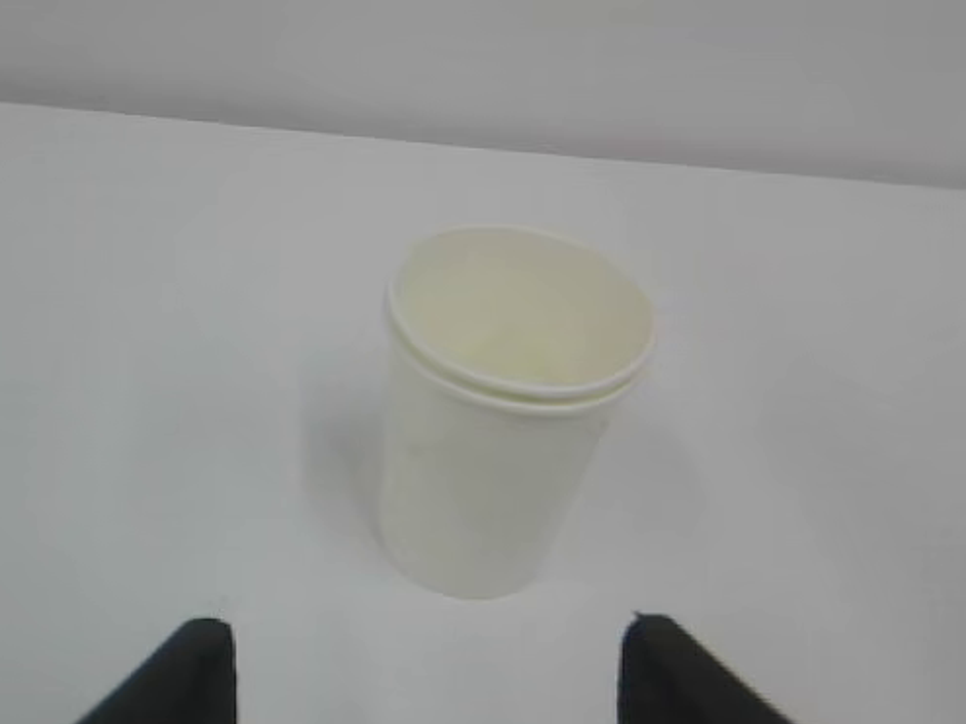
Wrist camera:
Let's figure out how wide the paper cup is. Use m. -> approx. 0.057 metres
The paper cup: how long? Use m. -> approx. 0.101 metres
